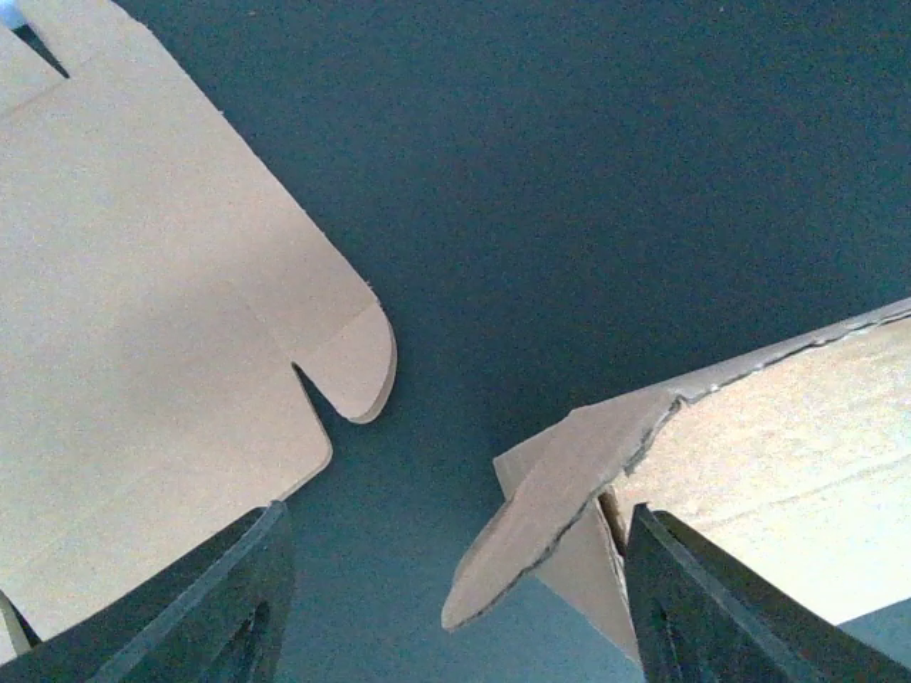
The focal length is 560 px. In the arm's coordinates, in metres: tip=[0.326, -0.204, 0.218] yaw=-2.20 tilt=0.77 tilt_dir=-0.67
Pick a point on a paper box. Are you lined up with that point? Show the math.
Paper box: at (776, 448)
Going straight down, the gripper lands at: (448, 534)
Error right in the picture ≈ 0.071 m
Error up in the picture ≈ 0.018 m
Picture right, in the arm's axes = (cos(yaw), sin(yaw)) = (cos(-2.20), sin(-2.20)) = (-0.589, -0.808)
Picture up, in the arm's axes = (-sin(yaw), cos(yaw)) = (0.808, -0.589)
Move = error right * picture right + error up * picture up = 0.071 * (-0.589, -0.808) + 0.018 * (0.808, -0.589) = (-0.027, -0.068) m
Target = tip + move = (0.326, -0.204) + (-0.027, -0.068) = (0.299, -0.272) m
Length of the move = sqrt((-0.027)^2 + (-0.068)^2) = 0.073 m
Lined up (within 0.02 m)? 0.073 >= 0.02, so no
